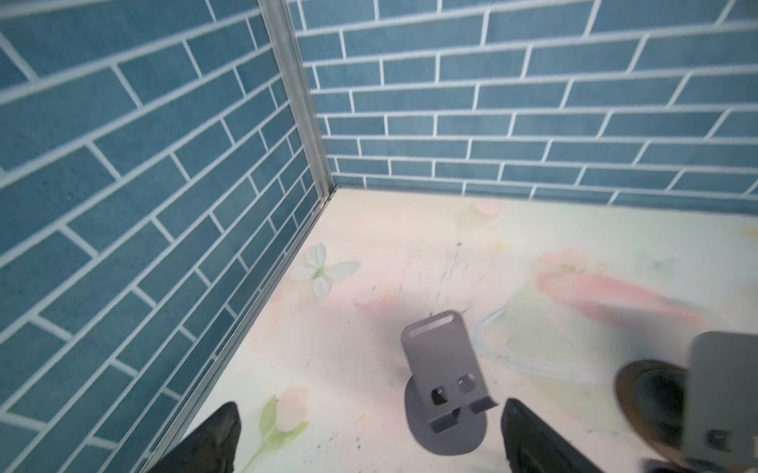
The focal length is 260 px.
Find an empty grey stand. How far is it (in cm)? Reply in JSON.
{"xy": [443, 369], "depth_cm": 23.6}
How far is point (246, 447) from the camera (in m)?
0.29
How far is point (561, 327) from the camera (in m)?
0.33
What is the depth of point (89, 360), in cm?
26.5
